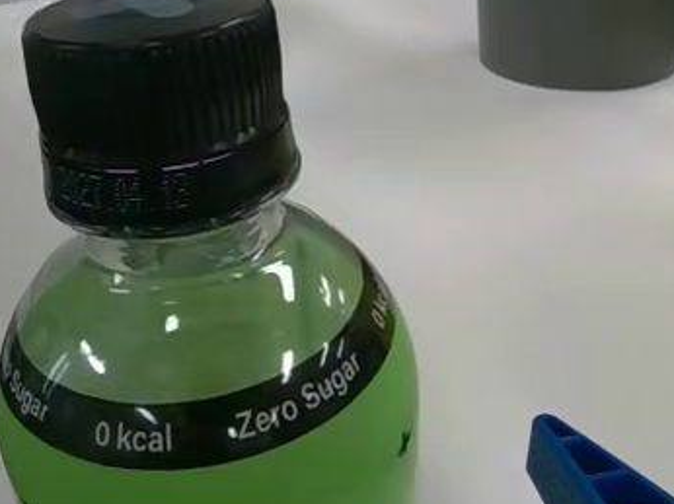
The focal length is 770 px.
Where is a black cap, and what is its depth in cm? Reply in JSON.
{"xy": [152, 108], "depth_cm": 8.1}
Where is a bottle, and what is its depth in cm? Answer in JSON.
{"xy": [209, 432], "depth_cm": 8.8}
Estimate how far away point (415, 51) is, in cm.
69.0
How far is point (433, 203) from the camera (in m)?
0.457
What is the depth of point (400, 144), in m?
0.528
